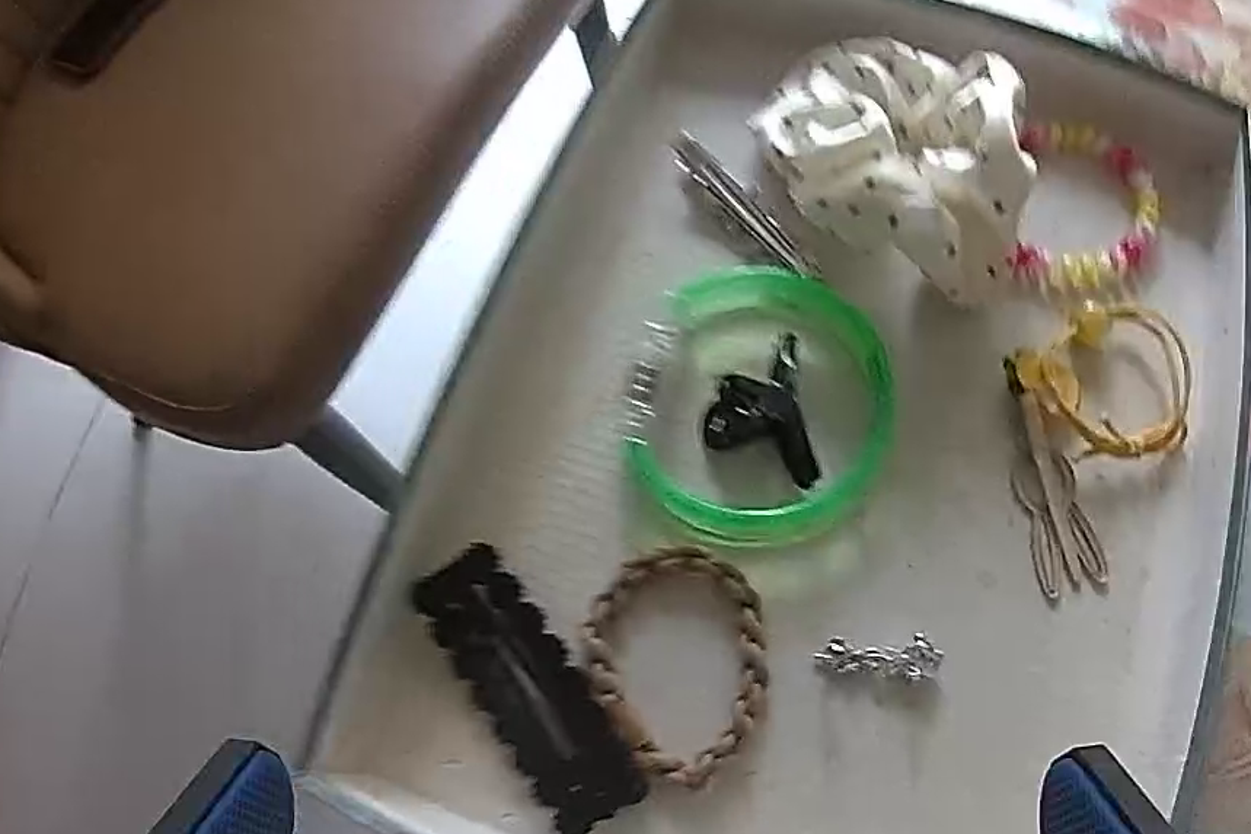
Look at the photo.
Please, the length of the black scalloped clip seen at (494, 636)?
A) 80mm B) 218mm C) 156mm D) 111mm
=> A)
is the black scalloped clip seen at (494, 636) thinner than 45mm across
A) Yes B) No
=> A)
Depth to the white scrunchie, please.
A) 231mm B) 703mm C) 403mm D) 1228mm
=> A)
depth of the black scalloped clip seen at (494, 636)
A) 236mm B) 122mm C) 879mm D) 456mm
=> A)
